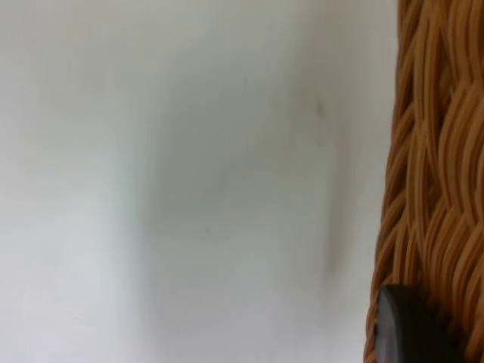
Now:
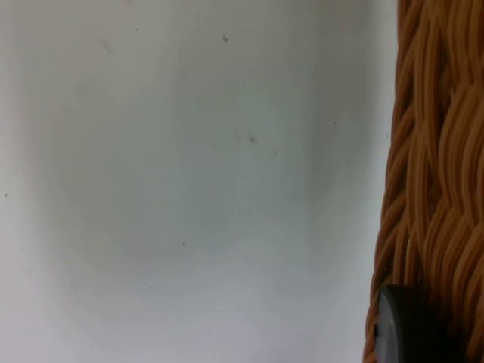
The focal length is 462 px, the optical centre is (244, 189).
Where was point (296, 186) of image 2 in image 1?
[356, 189]
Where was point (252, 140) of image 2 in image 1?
[320, 114]
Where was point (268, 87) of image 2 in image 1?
[353, 50]
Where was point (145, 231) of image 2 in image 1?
[163, 202]
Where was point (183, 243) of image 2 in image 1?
[208, 231]
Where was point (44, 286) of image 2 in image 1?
[4, 250]
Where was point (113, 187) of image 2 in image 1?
[135, 128]
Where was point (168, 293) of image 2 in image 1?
[173, 298]
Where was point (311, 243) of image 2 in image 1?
[358, 268]
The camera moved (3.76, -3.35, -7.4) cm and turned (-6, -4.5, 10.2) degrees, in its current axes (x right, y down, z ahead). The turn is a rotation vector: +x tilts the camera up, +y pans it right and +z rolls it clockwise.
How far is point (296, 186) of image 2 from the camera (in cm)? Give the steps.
Same point in image 1: (356, 189)
Lens distortion: small
Without the rotation = (356, 189) rotated by (6, 4.5, -10.2) degrees = (390, 116)
Parallax in x = 390 - 296 = 94 px
Pixels from centre = 390 - 244 = 146 px
Depth = (focal length × move right - pixels from centre × move ahead) / parallax = (462 × 3.76 - 146 × (-7.4)) / 94 = (1737.12 - (-1080.4)) / 94 = 2817.52 / 94 = 30.0 cm
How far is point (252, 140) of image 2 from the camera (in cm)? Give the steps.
Same point in image 1: (320, 114)
Lens distortion: small
Without the rotation = (320, 114) rotated by (6, 4.5, -10.2) degrees = (340, 46)
Parallax in y = 46 - 140 = -94 px
Pixels from centre = 46 - 189 = -143 px
Depth = (focal length × move down - pixels from centre × move ahead) / parallax = (462 × (-3.35) - (-143) × (-7.4)) / (-94) = (-1547.7 - 1058.2) / (-94) = -2605.9 / (-94) = 27.7 cm
